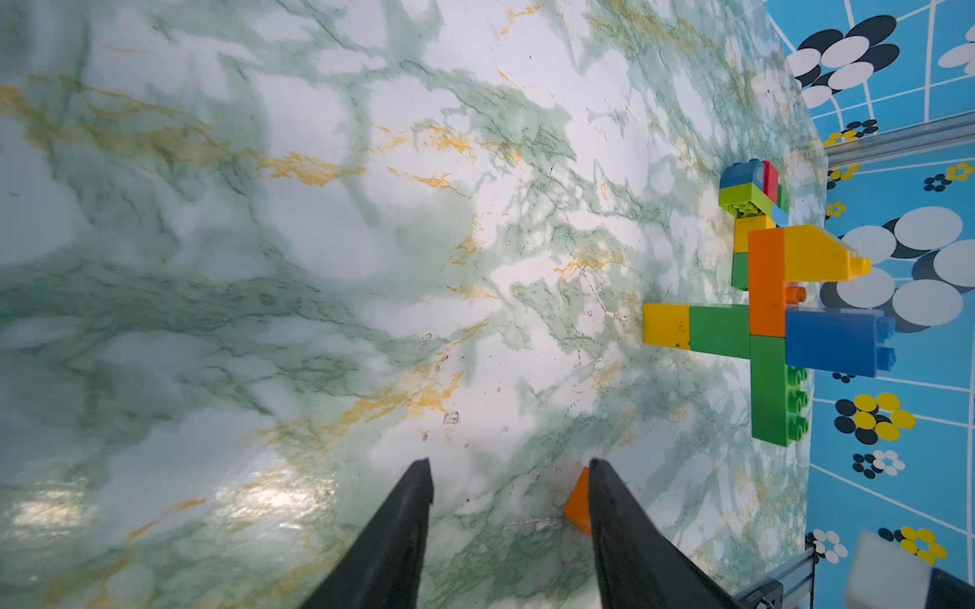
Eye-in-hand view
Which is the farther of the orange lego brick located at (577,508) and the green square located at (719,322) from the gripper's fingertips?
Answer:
green square
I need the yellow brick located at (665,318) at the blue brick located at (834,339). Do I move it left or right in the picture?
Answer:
right
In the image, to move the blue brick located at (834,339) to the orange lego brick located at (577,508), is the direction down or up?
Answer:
down
